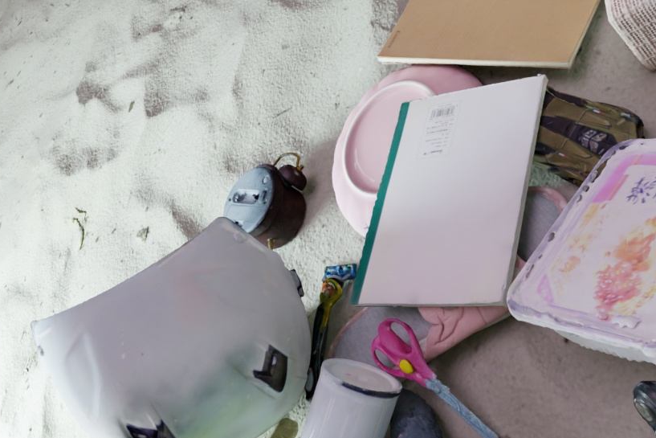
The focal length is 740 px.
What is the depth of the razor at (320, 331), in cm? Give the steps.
Edges: (355, 263), (306, 398)
Physical size across the line of sight ≈ 14.1 cm
Size in the image = √((355 − 306)² + (398 − 263)²) = 144 px
Distance = focal length × physical size ÷ size in the image = 740 × 14.1 ÷ 144 = 72.5 cm
